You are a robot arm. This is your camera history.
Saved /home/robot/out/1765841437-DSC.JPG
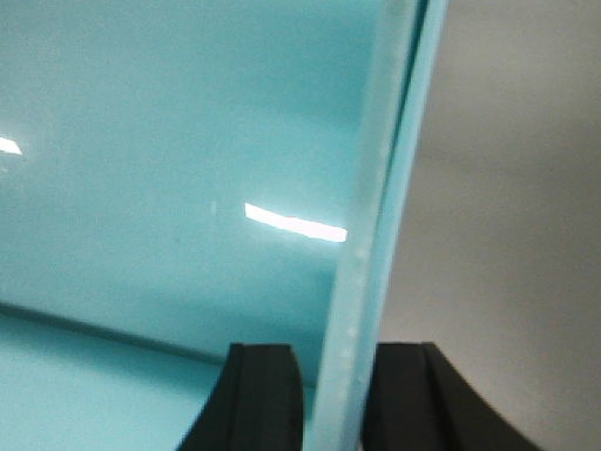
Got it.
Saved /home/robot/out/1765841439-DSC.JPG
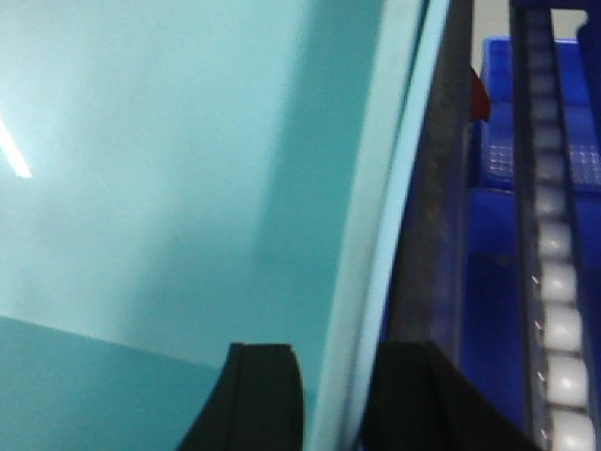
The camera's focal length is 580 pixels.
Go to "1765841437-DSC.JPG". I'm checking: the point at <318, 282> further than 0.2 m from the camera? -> Yes.
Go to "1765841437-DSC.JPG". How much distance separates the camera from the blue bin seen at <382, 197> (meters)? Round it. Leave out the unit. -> 0.12
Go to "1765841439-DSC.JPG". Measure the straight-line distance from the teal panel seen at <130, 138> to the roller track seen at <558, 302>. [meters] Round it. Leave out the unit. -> 0.30
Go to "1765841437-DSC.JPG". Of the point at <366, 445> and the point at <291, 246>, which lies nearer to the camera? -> point at <366, 445>
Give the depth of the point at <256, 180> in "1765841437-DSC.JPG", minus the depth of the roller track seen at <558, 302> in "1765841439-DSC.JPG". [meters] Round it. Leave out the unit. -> -0.14
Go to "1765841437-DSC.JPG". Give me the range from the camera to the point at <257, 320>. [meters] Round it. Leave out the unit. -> 0.24
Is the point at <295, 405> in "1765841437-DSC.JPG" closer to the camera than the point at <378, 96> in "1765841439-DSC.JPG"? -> Yes.
